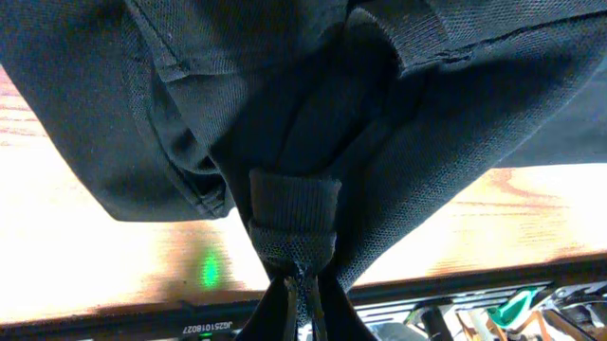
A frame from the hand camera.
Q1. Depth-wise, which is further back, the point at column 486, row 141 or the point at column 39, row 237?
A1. point at column 39, row 237

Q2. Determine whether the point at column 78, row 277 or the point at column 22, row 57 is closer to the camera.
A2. point at column 22, row 57

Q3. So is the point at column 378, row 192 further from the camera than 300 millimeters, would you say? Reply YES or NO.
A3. NO

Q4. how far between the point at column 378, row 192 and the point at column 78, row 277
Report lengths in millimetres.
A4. 251

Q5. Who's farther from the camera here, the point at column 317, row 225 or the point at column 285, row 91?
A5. point at column 285, row 91

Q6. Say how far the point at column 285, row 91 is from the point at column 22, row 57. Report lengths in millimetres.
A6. 106

